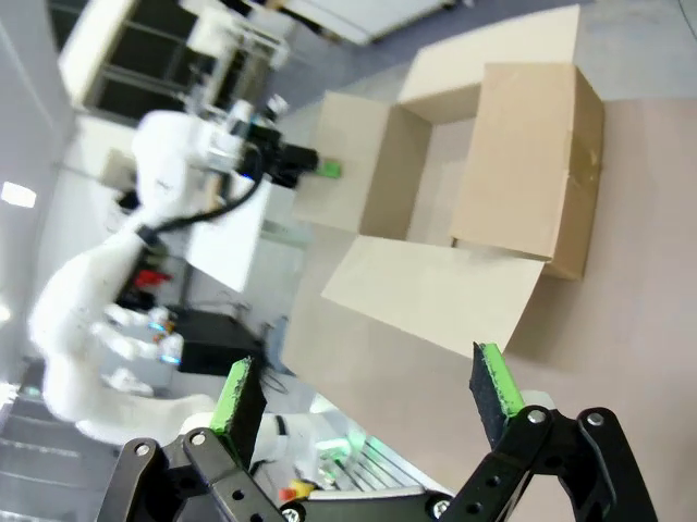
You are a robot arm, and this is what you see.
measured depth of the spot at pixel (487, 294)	16.8 inches.
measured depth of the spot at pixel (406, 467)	29.6 inches.
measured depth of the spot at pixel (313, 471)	34.4 inches.
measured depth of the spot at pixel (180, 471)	3.6 inches.
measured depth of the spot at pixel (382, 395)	26.8 inches.
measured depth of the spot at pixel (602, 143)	17.0 inches.
